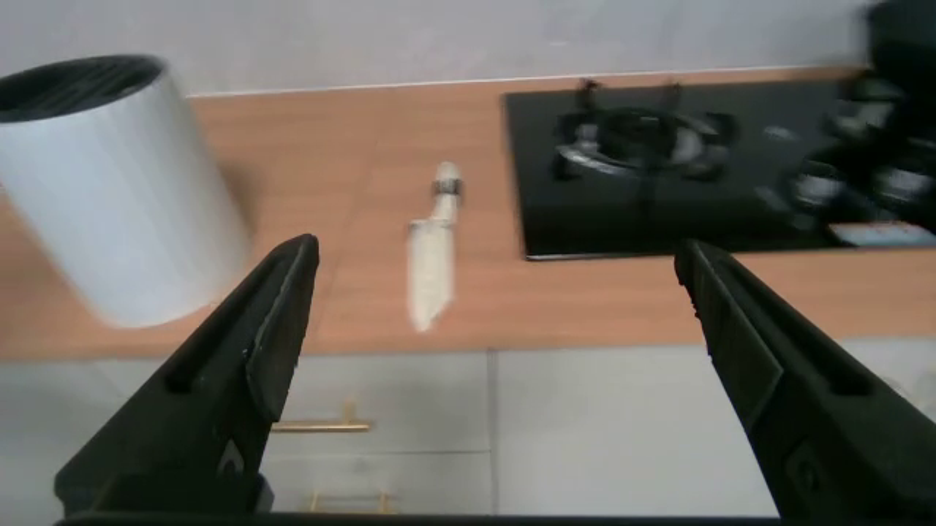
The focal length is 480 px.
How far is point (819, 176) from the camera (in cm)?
51.9
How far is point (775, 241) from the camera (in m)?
0.45
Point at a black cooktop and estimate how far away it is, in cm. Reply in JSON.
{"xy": [654, 167], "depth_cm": 53.4}
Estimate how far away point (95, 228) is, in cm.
36.2
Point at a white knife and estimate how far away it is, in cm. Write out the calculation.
Pixel: (430, 231)
Endpoints: (408, 245), (452, 248)
Size in the image = √((452 − 408)² + (248 − 245)²) = 44 px
True size ≈ 4.1 cm
Depth = focal length × true size ÷ size in the image = 480 × 4.1 ÷ 44 = 44.7 cm
